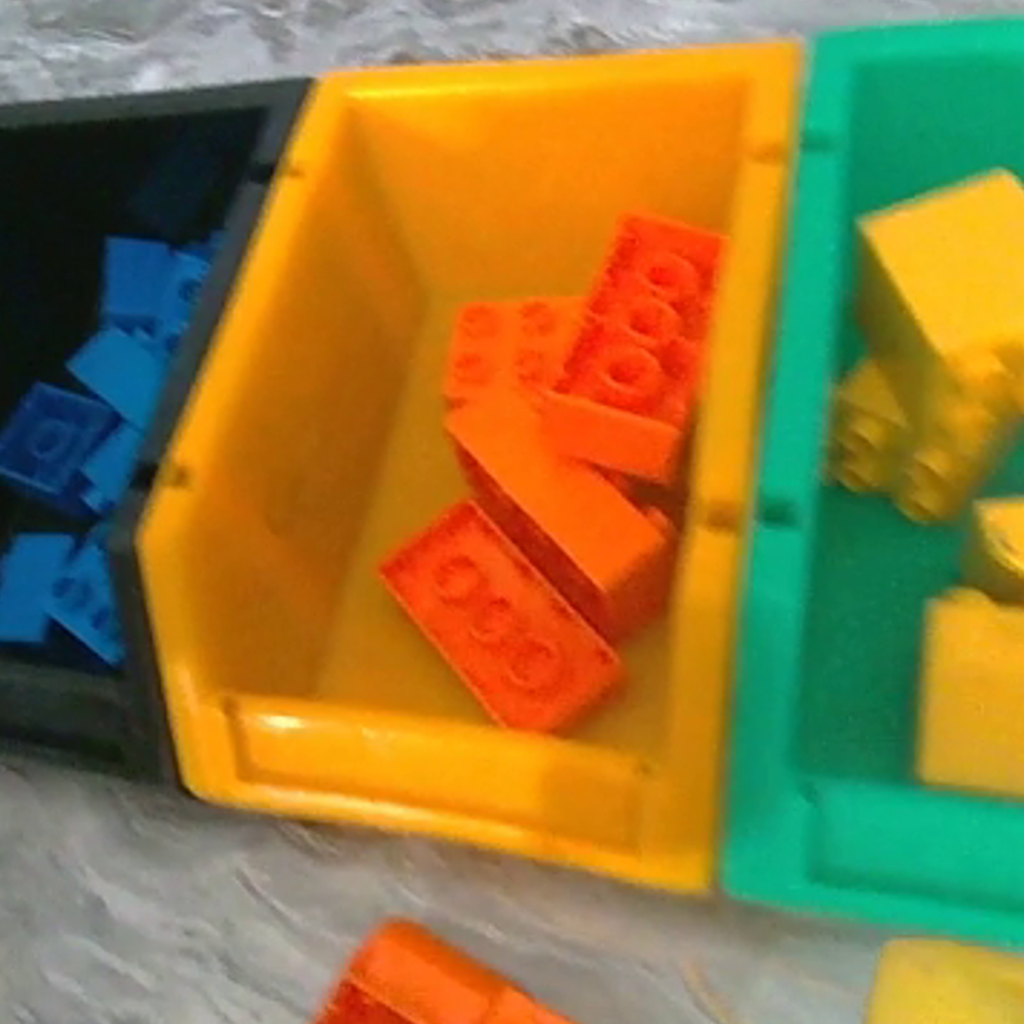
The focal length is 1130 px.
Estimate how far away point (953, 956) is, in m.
0.084
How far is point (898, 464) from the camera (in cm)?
25.6
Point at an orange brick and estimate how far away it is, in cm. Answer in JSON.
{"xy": [527, 651], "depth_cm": 27.1}
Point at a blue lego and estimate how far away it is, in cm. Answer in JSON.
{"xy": [15, 619], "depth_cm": 29.8}
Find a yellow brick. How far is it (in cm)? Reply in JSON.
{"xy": [1019, 677], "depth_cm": 21.4}
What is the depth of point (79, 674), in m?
0.270
